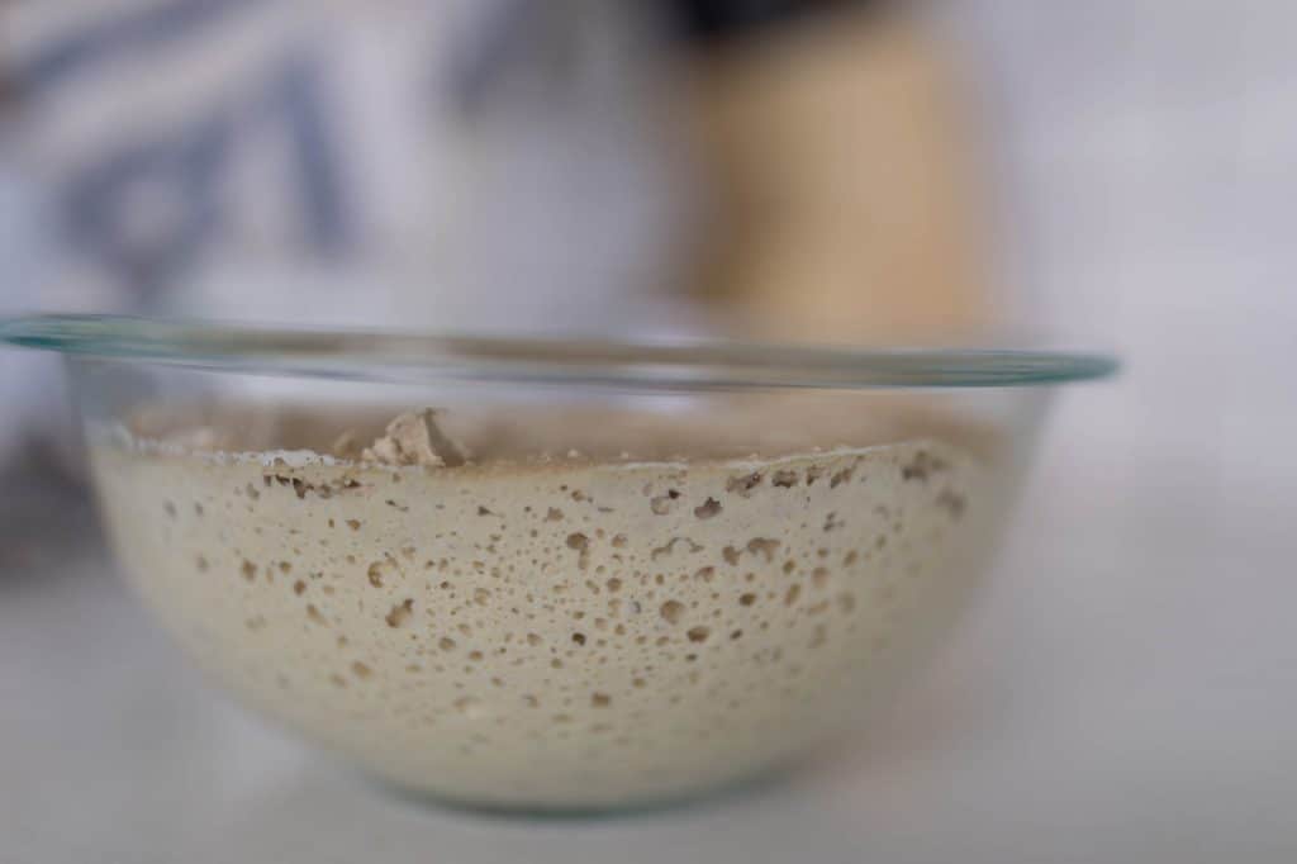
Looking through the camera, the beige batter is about 363mm away.
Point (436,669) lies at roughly 370mm from the camera.
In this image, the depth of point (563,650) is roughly 366mm.
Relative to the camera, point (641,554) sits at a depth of 362mm.
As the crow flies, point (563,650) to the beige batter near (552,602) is 11mm.
